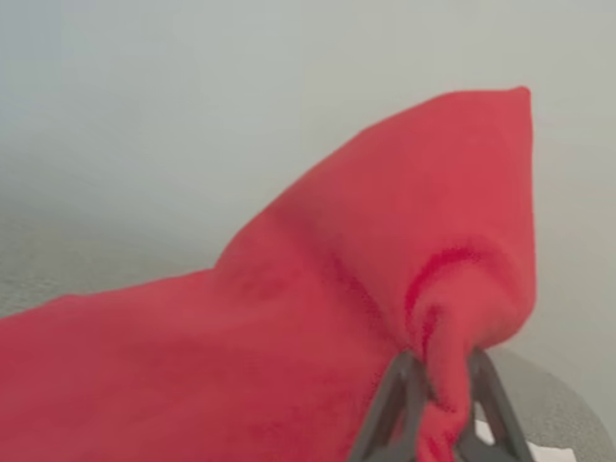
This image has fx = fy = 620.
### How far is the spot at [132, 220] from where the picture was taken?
About 47.8 cm.

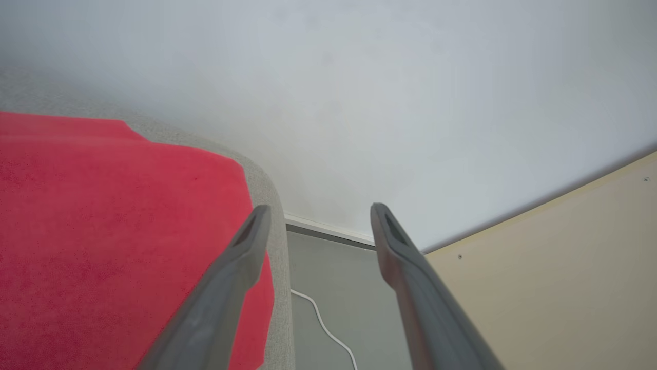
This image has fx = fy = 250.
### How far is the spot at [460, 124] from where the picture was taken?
About 43.6 cm.

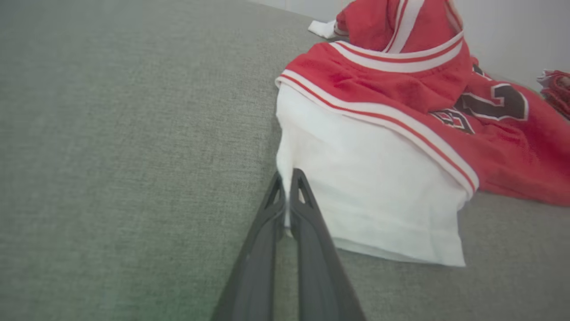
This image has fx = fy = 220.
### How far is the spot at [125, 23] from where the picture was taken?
About 18.4 cm.

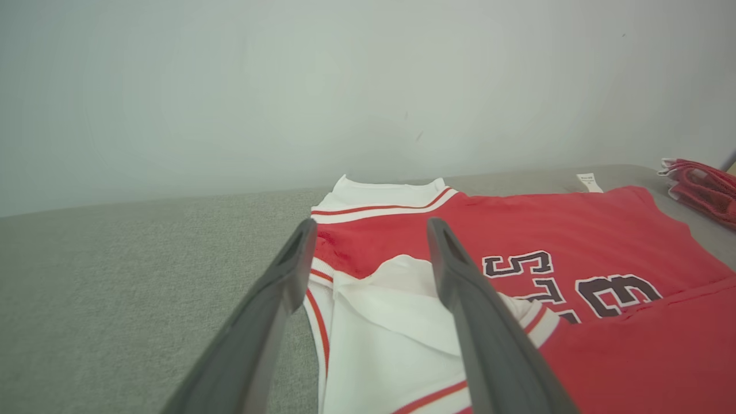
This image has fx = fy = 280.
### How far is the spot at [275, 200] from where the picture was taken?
About 30.2 cm.

